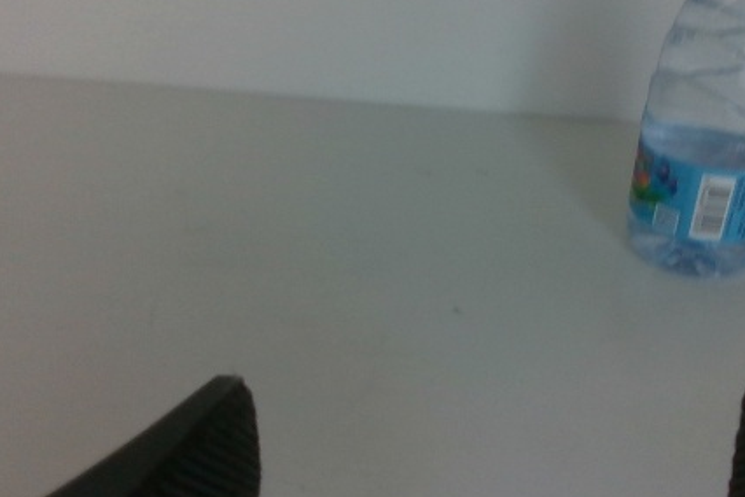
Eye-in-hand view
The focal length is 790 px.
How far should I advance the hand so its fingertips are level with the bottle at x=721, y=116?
approx. 0.23 m
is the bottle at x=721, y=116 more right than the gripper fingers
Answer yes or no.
yes
